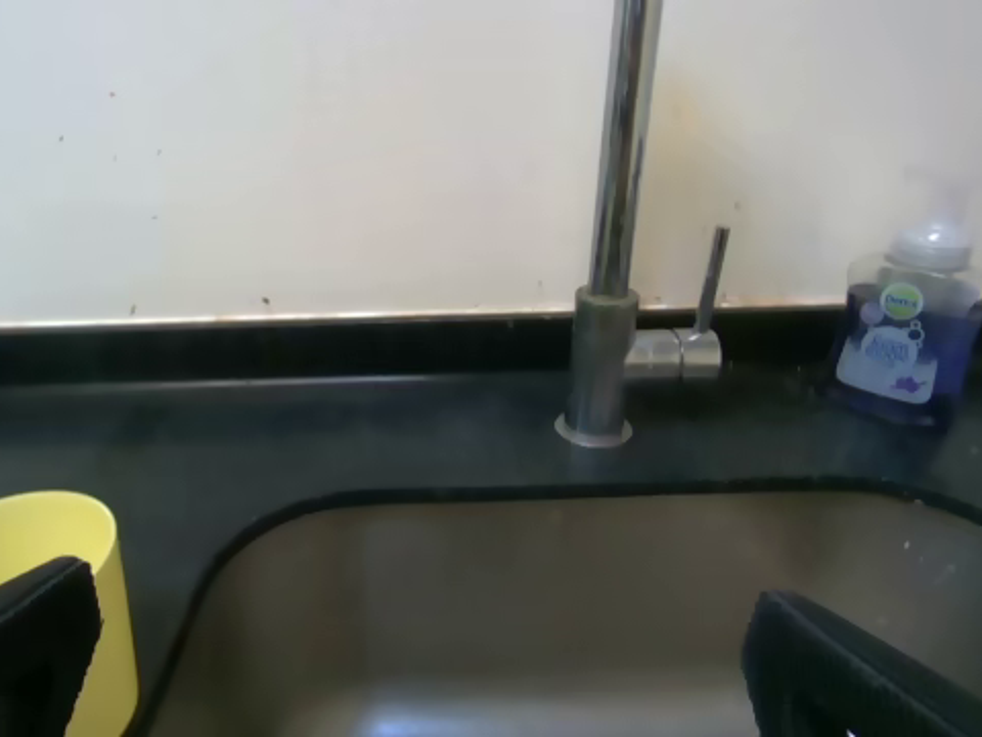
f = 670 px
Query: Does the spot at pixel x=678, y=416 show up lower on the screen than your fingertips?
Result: no
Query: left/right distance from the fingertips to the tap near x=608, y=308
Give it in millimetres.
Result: 80 millimetres to the right
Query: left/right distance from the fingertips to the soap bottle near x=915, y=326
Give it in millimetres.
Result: 251 millimetres to the right
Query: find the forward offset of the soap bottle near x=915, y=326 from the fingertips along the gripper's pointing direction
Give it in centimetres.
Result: 26.5 centimetres
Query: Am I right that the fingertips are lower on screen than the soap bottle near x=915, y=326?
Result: yes
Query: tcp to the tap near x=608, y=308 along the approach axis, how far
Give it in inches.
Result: 9.7 inches
